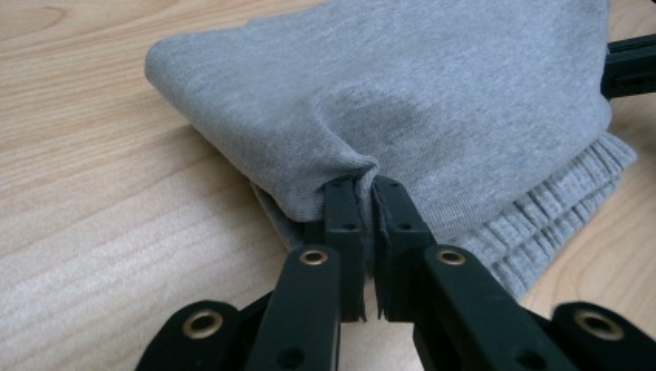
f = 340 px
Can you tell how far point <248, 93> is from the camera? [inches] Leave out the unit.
4.0
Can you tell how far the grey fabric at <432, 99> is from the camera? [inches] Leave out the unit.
5.4
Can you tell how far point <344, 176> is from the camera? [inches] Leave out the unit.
3.9
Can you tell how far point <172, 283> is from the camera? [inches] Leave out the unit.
4.2
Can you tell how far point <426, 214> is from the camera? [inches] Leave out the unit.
4.3
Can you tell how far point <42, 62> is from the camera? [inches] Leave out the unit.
5.2
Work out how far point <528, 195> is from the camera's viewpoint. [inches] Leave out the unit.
5.9
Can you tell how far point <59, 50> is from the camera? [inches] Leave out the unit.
5.4
